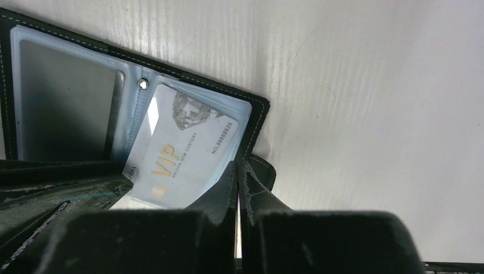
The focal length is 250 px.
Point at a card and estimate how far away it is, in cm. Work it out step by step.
Location: (187, 131)
Edge pixels: (137, 136), (215, 169)
Apparent span = sqrt((215 - 137)^2 + (169 - 136)^2) = 85 px
Physical span ≈ 5.6 cm
Depth = focal length * physical span / apparent span = 250 * 5.6 / 85 = 16.5 cm
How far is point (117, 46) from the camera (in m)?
0.141
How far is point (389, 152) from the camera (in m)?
0.175
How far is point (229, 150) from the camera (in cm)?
16.6
